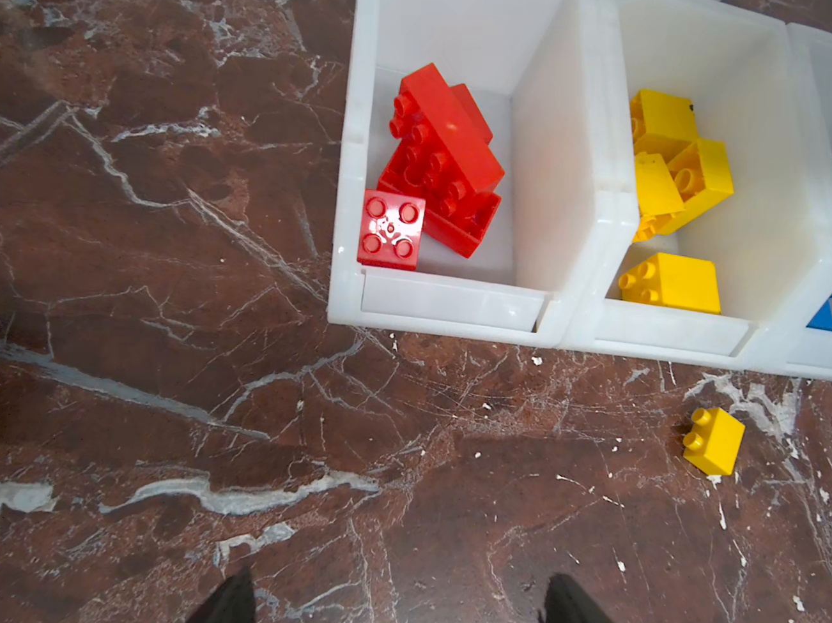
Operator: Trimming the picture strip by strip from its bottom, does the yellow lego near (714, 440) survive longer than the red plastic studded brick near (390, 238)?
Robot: No
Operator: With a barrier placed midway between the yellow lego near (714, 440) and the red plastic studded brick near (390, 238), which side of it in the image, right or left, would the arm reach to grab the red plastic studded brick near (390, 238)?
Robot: Left
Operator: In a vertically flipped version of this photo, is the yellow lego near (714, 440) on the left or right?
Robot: Right
